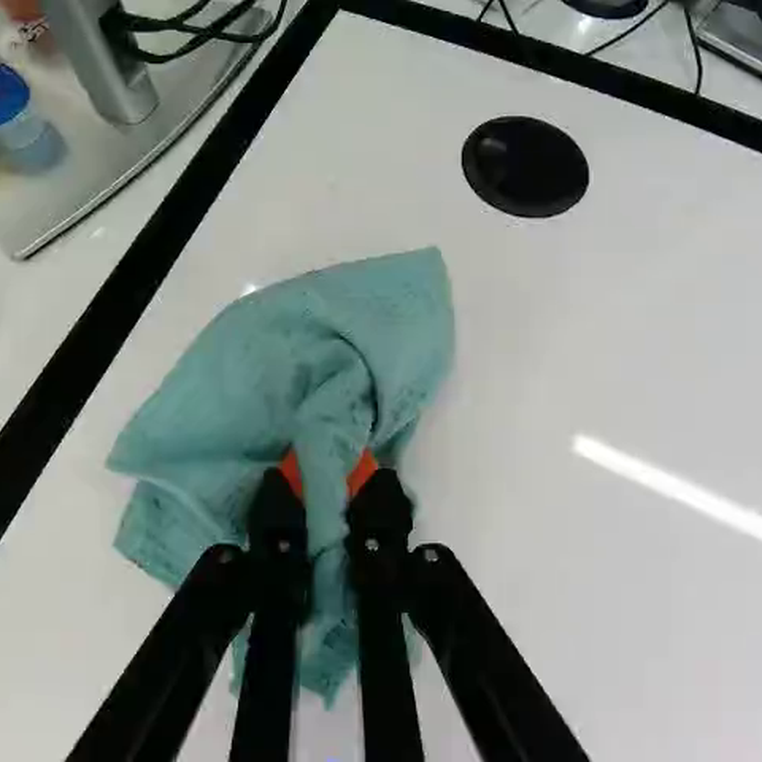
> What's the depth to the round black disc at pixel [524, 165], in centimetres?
26.4
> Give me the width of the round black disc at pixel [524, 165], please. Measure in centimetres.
8.8
